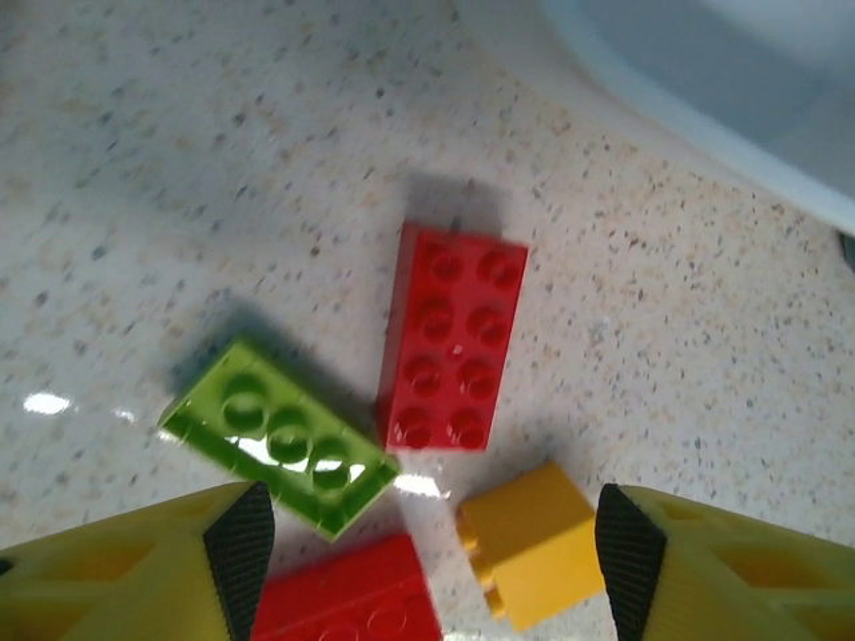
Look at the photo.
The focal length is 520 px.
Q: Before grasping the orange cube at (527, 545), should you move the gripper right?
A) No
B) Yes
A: B) Yes
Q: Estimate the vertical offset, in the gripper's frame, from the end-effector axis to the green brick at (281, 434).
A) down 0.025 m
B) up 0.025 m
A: A) down 0.025 m
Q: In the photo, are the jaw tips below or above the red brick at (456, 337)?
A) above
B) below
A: B) below
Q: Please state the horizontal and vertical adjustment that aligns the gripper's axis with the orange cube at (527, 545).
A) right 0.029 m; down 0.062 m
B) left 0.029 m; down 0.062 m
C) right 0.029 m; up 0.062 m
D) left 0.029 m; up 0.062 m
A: A) right 0.029 m; down 0.062 m
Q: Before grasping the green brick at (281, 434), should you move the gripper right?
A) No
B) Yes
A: A) No
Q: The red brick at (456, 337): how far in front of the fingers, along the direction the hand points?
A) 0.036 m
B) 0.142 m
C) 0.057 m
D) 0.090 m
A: C) 0.057 m
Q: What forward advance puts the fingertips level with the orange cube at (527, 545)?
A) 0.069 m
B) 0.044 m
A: B) 0.044 m
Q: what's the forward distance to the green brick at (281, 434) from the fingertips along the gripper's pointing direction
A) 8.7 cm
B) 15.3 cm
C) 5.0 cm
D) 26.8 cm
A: C) 5.0 cm
